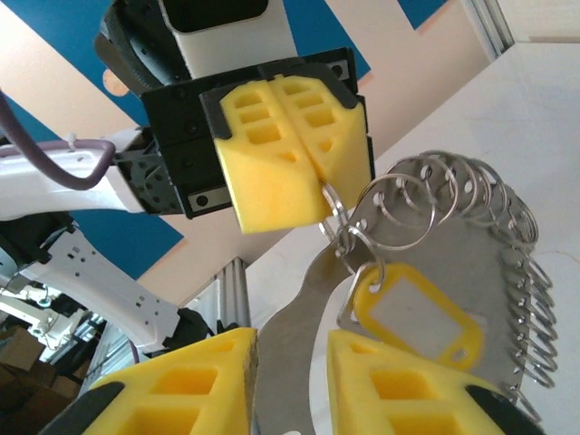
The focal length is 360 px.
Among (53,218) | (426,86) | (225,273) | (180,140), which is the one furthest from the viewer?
(225,273)

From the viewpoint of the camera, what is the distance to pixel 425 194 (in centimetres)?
10.6

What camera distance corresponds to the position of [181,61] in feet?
0.681

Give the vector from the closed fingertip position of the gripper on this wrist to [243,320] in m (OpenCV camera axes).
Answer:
(-0.085, 0.158, 0.570)

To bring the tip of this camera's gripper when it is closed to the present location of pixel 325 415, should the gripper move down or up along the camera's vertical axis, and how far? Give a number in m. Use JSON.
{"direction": "down", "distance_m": 0.201}

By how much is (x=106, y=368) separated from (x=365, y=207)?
3.409 ft

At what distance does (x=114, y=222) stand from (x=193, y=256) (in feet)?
0.611

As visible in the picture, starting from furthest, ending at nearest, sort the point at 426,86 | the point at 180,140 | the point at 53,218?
the point at 426,86 → the point at 53,218 → the point at 180,140

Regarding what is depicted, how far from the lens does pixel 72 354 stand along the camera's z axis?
1.304m

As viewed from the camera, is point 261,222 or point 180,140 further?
point 180,140

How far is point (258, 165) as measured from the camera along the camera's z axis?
103 millimetres

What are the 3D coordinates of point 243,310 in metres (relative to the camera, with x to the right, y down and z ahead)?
(-0.086, 0.179, 0.686)

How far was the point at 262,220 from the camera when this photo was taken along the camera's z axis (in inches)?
4.47

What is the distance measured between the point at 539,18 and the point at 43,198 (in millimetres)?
791

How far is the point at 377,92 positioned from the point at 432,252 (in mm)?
695

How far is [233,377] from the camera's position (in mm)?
68

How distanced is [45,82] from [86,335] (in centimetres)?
95.1

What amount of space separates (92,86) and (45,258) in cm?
38.9

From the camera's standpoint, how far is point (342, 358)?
0.074 metres

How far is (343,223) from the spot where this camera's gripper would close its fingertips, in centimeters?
3.6

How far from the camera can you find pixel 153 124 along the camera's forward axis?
0.150 metres

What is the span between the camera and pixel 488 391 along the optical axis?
6.2 centimetres

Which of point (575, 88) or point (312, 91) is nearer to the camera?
point (312, 91)

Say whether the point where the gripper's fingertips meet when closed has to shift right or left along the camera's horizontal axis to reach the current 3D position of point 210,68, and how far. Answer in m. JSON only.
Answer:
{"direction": "left", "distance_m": 0.035}

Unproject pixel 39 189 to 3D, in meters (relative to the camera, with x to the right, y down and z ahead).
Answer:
(-0.215, -0.024, 0.304)

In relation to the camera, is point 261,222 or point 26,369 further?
point 26,369

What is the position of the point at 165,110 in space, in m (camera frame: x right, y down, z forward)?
(-0.052, -0.045, 0.149)
